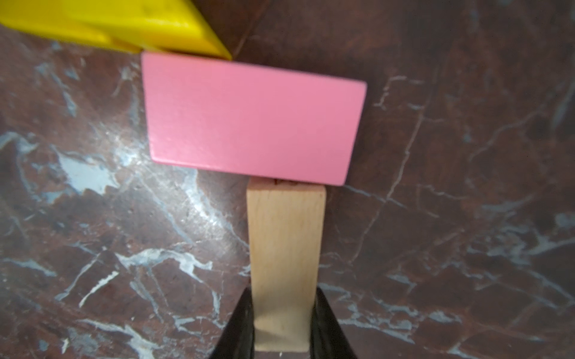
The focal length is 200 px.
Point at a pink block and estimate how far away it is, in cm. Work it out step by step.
Location: (236, 117)
Edge pixels: (145, 105), (355, 134)
Size in the image = sqrt((355 - 145)^2 + (134 - 105)^2) = 212 px
Physical size: about 6.0 cm
Distance = focal length * physical size / size in the image = 200 * 6.0 / 212 = 5.7 cm
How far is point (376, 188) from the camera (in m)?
0.081
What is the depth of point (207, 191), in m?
0.081
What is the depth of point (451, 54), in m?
0.066
